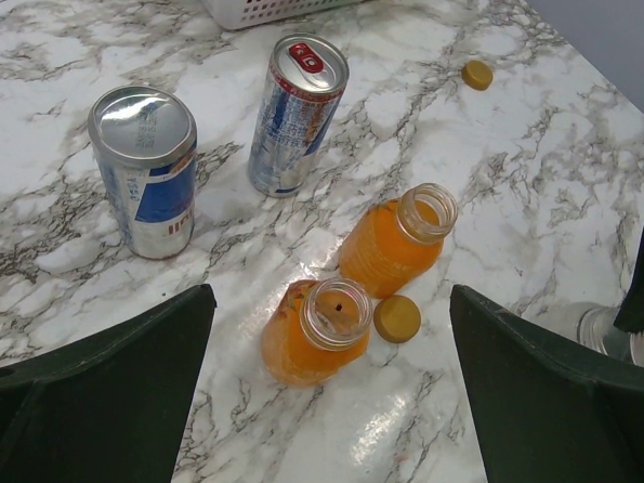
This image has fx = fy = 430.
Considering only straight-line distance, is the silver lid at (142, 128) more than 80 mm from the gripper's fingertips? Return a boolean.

True

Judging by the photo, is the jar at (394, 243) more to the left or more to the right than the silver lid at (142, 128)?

right

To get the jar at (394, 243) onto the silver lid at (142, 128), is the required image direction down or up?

up

